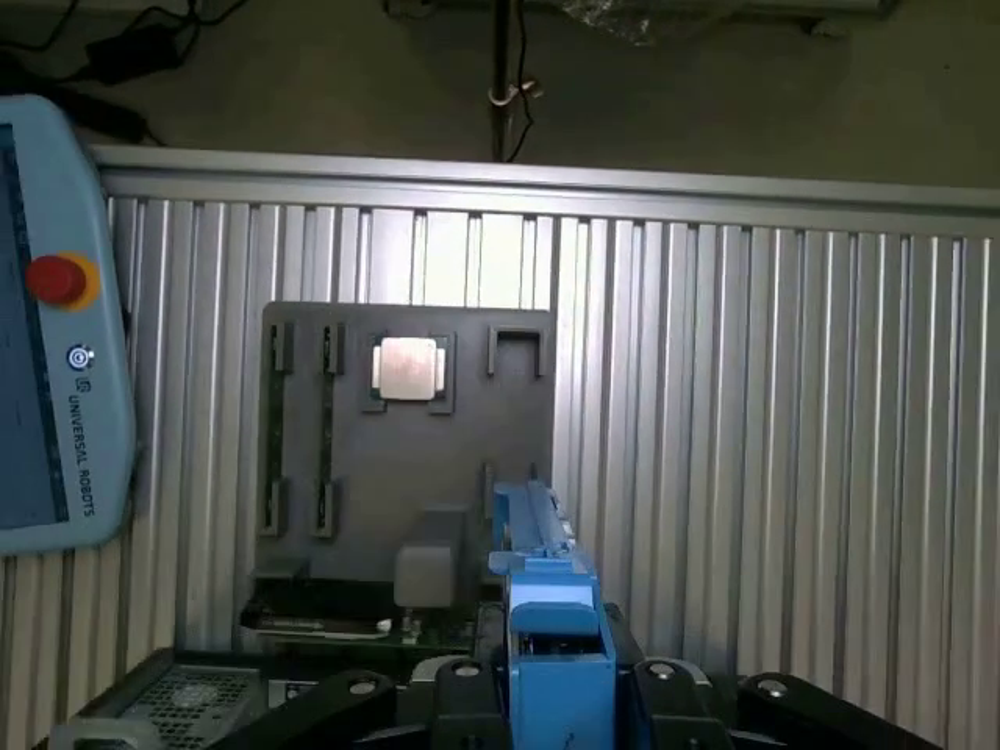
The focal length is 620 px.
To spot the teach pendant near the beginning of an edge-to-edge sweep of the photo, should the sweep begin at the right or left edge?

Left

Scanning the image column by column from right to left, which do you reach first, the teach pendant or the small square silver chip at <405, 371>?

The small square silver chip

